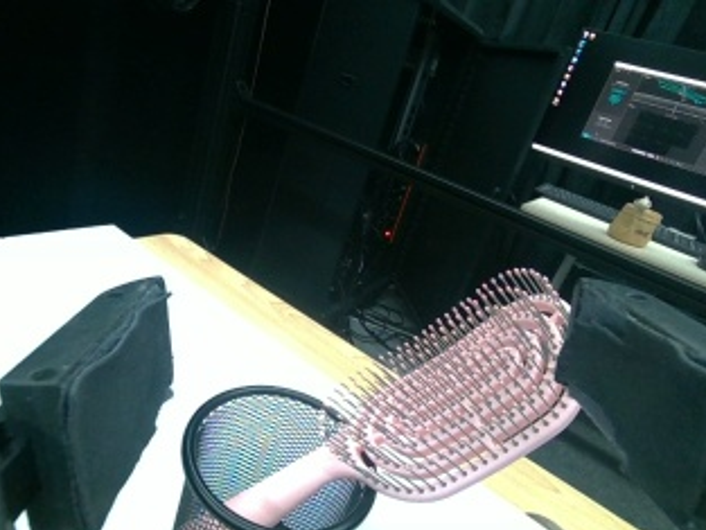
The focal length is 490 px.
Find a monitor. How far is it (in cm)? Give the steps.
Pixel: (675, 118)
Edges: (658, 195), (694, 50)
Span in pixels = sqrt((694 - 658)^2 + (195 - 50)^2) = 149 px
Real span ≈ 36.3 cm
Depth = focal length * real span / span in pixels = 490 * 36.3 / 149 = 119.4 cm
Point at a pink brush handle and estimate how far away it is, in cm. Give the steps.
Pixel: (262, 504)
Edges: (280, 470), (299, 503)
Span in pixels = sqrt((299 - 280)^2 + (503 - 470)^2) = 38 px
Real span ≈ 1.7 cm
Depth = focal length * real span / span in pixels = 490 * 1.7 / 38 = 21.9 cm
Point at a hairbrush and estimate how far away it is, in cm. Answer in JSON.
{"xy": [459, 402], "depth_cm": 21.7}
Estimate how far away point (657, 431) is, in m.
0.072
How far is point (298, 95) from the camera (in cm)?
133.6
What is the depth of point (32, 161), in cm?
116.5
